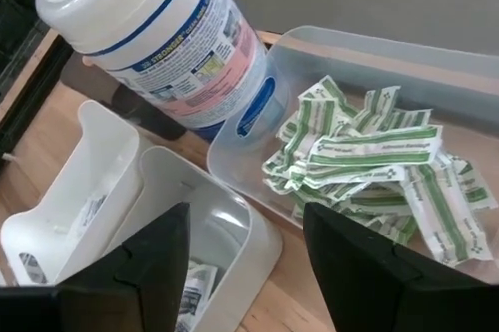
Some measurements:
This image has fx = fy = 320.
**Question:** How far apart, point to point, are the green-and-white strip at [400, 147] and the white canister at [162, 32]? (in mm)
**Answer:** 164

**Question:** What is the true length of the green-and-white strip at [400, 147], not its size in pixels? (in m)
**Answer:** 0.082

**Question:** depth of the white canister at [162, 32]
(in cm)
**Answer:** 19.3

